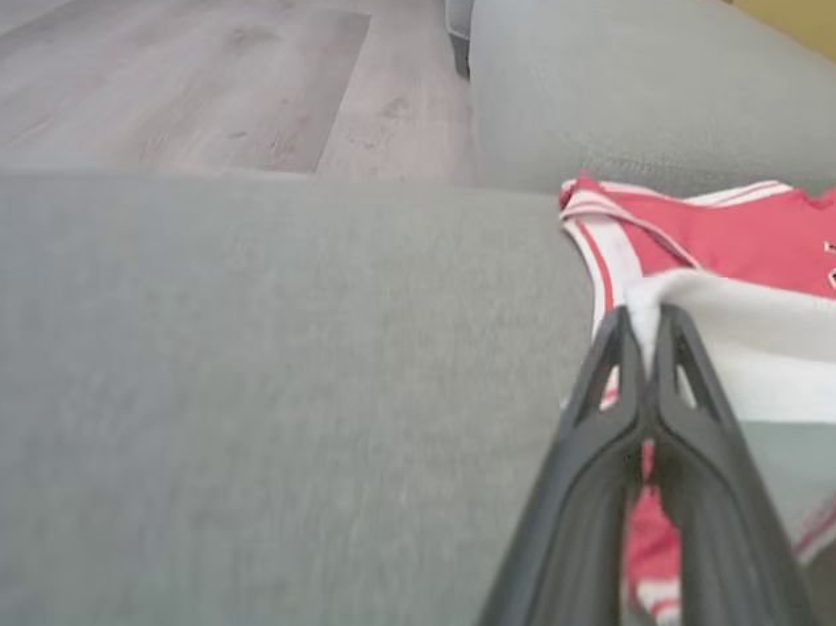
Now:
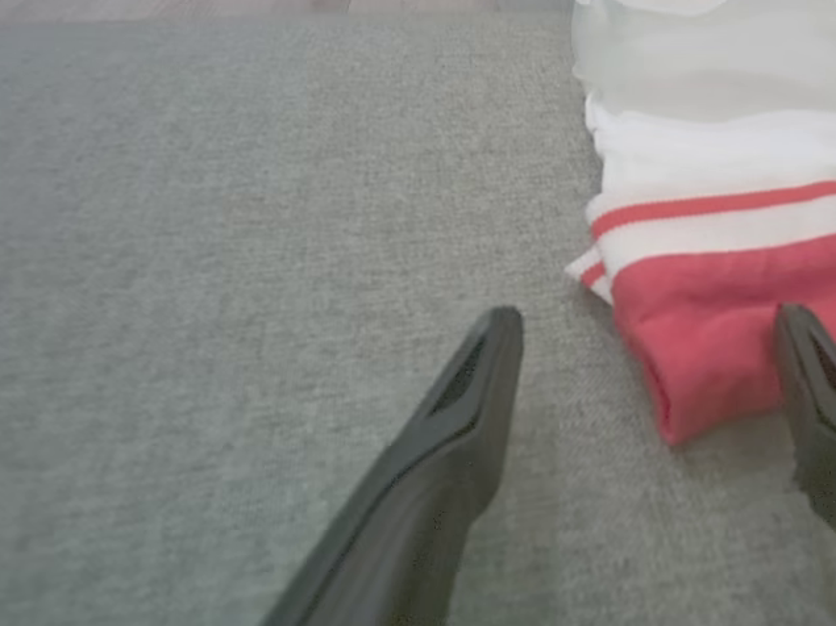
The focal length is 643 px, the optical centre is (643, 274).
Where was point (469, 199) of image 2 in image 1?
[491, 359]
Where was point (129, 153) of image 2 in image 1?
[248, 308]
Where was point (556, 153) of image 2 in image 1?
[547, 328]
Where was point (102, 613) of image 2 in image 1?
[290, 610]
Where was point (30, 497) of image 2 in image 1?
[234, 542]
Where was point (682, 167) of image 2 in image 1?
hidden
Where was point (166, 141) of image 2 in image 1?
[273, 300]
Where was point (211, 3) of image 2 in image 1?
[199, 112]
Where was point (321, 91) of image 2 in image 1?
[379, 265]
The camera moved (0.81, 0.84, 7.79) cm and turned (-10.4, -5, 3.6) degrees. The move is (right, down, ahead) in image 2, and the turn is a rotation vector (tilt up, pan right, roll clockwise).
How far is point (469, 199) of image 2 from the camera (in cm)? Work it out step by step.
In image 1: (491, 359)
Lens distortion: small
With the camera's turn undone = (491, 359) rotated by (10.4, 5, -3.6) degrees = (552, 249)
Disparity in x = 552 - 469 = 83 px
Pixels from centre = 552 - 643 = -91 px
Depth = (focal length · move right - pixels from centre · move ahead) / disparity = (643 · 0.81 - (-91) · 7.79) / 83 = (520.83 - (-708.89)) / 83 = 1229.72 / 83 = 14.8 cm
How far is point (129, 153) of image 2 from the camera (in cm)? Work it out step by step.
In image 1: (248, 308)
Lens distortion: too large to triangulate
Depth by eye ≈ 15.3 cm
